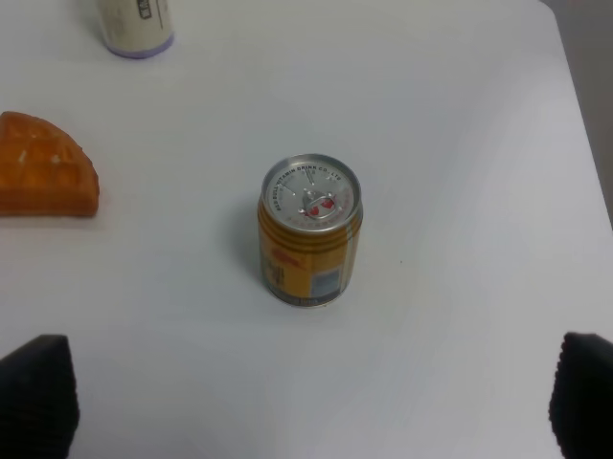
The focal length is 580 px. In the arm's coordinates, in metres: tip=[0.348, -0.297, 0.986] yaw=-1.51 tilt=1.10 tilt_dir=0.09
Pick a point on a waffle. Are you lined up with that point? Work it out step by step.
Waffle: pixel (48, 176)
Where the gripper would land, going straight down: below the picture
Gap right in the picture ≈ -0.181 m
Gap up in the picture ≈ 0.240 m
Picture right, in the arm's axes = (cos(yaw), sin(yaw)) = (cos(-1.51), sin(-1.51)) = (0.061, -0.998)
Picture up, in the arm's axes = (-sin(yaw), cos(yaw)) = (0.998, 0.061)
Move = gap right * picture right + gap up * picture up = -0.181 * (0.061, -0.998) + 0.240 * (0.998, 0.061) = (0.228, 0.195) m
Goal = tip + move = (0.348, -0.297) + (0.228, 0.195) = (0.576, -0.102) m
Distance to move = sqrt(0.228^2 + 0.195^2) = 0.300 m
Lined up (within 0.02 m)? 0.300 >= 0.02, so no
